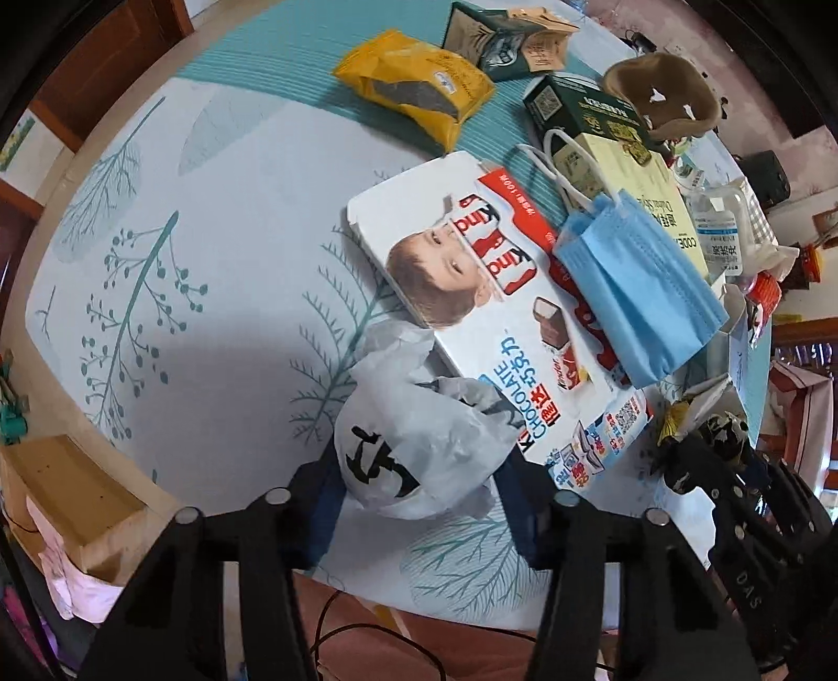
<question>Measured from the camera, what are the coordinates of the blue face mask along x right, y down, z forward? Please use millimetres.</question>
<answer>(94, -27, 116)</answer>
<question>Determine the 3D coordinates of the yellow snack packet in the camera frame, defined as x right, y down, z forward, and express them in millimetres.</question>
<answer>(-2, -126, 111)</answer>
